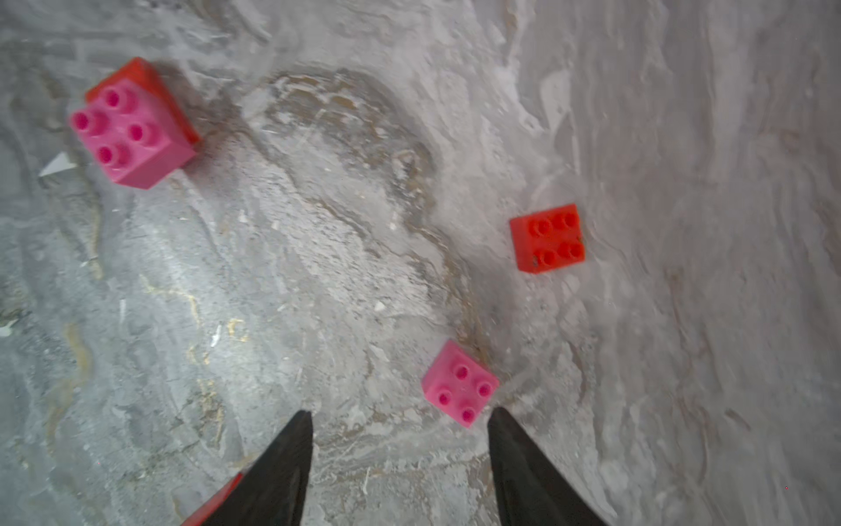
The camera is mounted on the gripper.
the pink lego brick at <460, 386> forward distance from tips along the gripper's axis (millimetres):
57
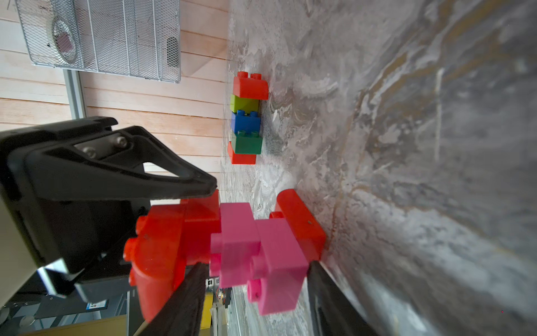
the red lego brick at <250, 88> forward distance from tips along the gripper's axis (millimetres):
153
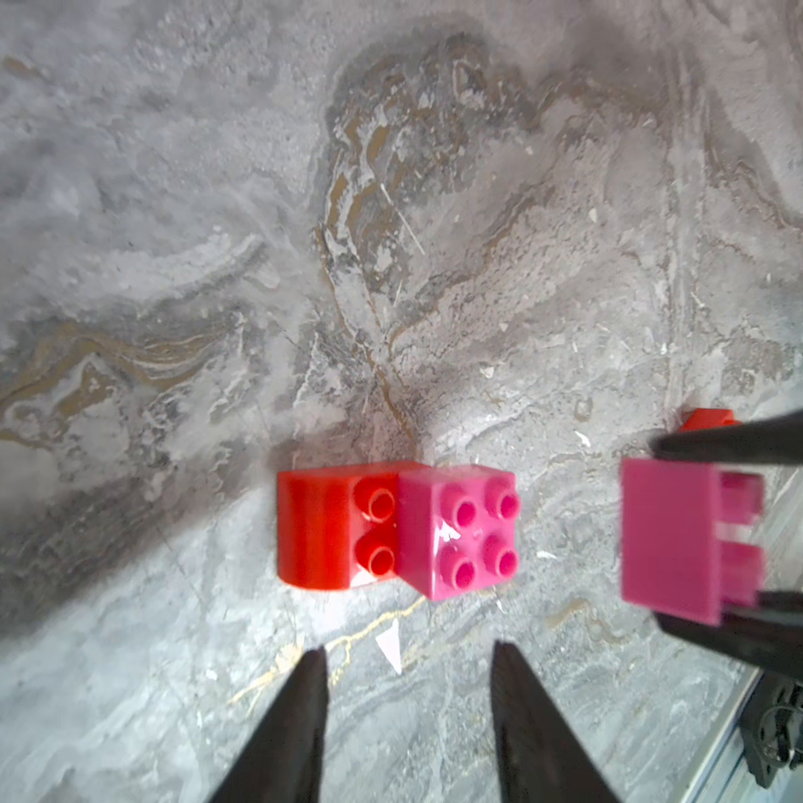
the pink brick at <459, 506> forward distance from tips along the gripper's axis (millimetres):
36
